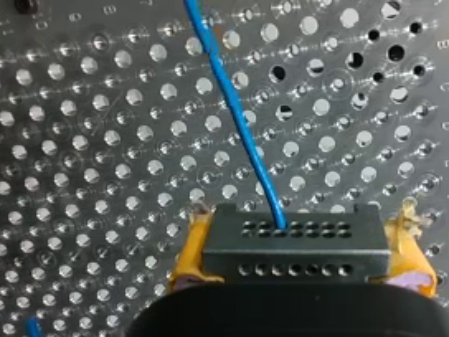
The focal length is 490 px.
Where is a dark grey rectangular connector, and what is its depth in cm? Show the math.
Pixel: (330, 248)
Endpoints: (205, 243), (387, 243)
Size in the image = 387 - 205 = 182 px
True size ≈ 4.2 cm
Distance from the camera = focal length * true size / size in the image = 490 * 4.2 / 182 = 11.3 cm
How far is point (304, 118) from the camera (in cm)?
26.4
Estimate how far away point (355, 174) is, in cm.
27.2
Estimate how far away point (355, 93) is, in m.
0.256
